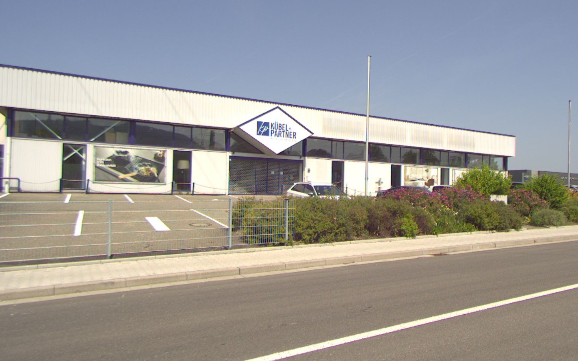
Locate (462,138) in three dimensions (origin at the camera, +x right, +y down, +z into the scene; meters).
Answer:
(16.81, -3.94, 37.45)

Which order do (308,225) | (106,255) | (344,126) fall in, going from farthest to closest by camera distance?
(344,126) → (308,225) → (106,255)

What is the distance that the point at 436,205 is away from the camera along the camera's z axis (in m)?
14.6

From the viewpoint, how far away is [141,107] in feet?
82.8

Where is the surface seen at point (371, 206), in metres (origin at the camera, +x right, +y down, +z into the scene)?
(2.43, 0.73, 11.57)

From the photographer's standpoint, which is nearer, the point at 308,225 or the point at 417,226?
the point at 308,225

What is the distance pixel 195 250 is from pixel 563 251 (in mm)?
9161

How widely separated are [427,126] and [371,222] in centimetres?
2637

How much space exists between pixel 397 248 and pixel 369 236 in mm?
1317

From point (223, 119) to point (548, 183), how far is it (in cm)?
1950

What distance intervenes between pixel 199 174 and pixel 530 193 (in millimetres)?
19594

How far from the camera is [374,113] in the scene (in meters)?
32.8

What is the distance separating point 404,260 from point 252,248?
3.51m

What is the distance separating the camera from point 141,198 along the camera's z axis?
2100 centimetres

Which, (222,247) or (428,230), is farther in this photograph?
(428,230)

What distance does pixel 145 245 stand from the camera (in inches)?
380

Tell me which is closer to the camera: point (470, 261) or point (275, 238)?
point (470, 261)

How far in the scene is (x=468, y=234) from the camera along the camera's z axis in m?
12.3

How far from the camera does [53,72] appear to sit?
2333cm

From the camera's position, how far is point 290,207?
1039 centimetres

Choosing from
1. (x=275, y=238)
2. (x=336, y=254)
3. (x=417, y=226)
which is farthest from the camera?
(x=417, y=226)

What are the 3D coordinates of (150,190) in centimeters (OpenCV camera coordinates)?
(-865, 58, 2601)

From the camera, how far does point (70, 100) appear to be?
23.7 metres
